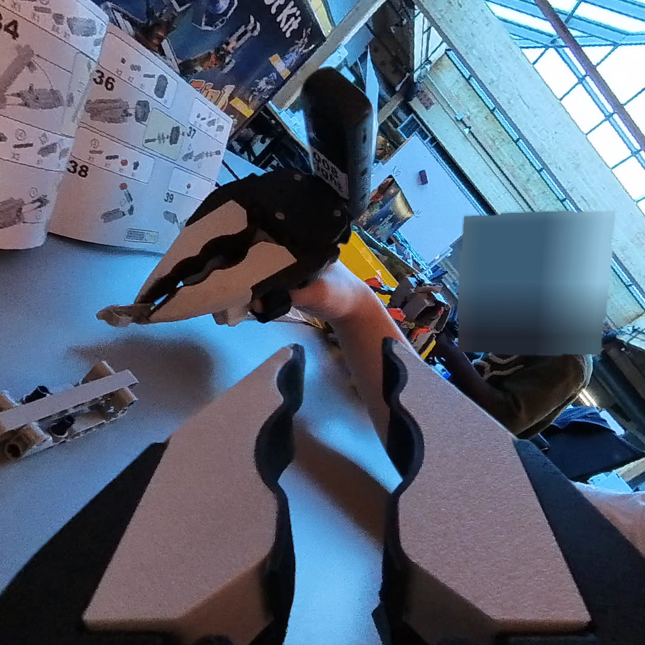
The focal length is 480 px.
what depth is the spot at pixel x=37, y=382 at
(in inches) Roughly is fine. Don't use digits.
Nine inches
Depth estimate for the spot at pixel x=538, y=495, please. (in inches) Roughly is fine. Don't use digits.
Three inches
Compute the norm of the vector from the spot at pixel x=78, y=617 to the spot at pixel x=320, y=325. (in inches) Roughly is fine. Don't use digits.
Twenty-five inches
